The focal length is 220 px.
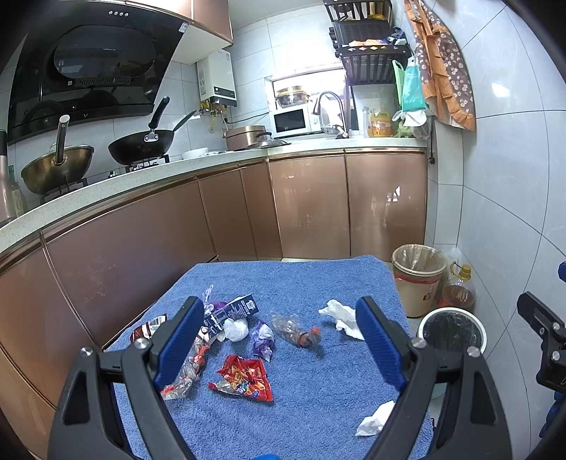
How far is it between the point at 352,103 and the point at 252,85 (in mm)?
874

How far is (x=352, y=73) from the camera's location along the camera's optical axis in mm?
1087

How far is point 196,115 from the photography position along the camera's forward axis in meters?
1.37

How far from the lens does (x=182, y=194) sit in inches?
26.06

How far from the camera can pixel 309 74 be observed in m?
1.45

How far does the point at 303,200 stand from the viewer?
124.9 centimetres

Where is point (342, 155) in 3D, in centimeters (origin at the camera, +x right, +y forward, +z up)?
(33.0, 106.0, 43.8)

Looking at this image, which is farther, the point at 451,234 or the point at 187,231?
the point at 451,234

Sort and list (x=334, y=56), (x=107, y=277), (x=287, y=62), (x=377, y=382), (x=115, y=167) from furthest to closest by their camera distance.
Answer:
(x=287, y=62) → (x=334, y=56) → (x=115, y=167) → (x=107, y=277) → (x=377, y=382)

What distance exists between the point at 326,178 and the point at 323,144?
188mm

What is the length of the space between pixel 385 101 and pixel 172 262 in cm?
170.0

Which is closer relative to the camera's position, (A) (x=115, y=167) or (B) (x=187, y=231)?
(B) (x=187, y=231)

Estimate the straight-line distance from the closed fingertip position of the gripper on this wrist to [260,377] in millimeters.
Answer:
221

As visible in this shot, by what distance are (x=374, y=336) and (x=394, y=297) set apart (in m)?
0.37

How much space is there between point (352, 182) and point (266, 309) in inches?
35.49

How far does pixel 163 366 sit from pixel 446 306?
35.63 inches

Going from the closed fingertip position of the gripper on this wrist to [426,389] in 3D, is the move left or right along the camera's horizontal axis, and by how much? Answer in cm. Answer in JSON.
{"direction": "right", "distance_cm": 4.7}

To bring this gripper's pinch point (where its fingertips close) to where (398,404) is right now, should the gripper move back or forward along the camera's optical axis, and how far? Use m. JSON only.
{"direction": "back", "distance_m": 0.086}

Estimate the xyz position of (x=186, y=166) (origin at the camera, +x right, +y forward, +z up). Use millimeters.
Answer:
(-316, 657, 242)

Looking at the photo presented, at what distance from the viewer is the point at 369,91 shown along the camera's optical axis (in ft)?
4.16

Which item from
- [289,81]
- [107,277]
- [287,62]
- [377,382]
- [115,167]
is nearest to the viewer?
[377,382]

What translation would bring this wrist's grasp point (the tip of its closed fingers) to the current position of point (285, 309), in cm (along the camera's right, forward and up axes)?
(1.0, 30.0, -11.2)

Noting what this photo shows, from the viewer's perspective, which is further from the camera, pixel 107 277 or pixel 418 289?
pixel 418 289

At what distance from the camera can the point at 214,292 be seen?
52.1 centimetres

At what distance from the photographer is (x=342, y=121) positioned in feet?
4.56

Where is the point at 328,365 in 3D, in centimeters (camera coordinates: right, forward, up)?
(7.4, 28.6, -19.5)

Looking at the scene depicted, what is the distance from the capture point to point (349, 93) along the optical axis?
1.31 m
